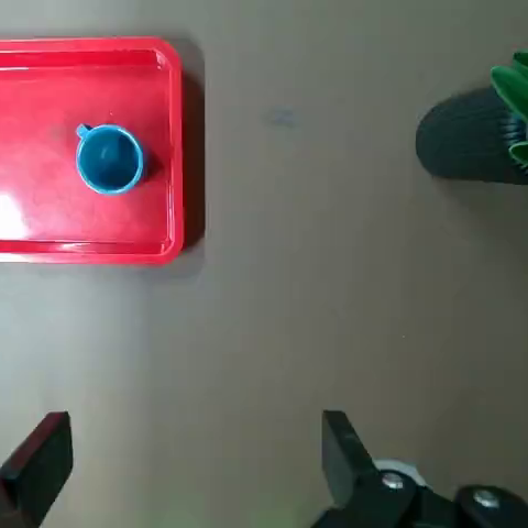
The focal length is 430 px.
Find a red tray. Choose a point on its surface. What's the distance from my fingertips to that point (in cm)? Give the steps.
Where the fingertips would meet: pixel (200, 415), depth ~ 15.6 cm
Red tray: pixel (0, 105), depth ~ 53.3 cm
Forward = object depth - fingertip depth = 53.3 - 15.6 = 37.7 cm
Right of the fingertips ~ -27.3 cm
Down from the fingertips ~ -25.8 cm
Straight-line distance = sqrt(forward**2 + right**2 + down**2) = sqrt(37.7**2 + (-27.3)**2 + (-25.8)**2) = 53.2 cm
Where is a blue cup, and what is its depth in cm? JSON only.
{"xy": [108, 154], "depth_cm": 52.3}
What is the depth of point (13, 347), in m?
0.612
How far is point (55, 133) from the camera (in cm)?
53.7
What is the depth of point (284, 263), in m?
0.556
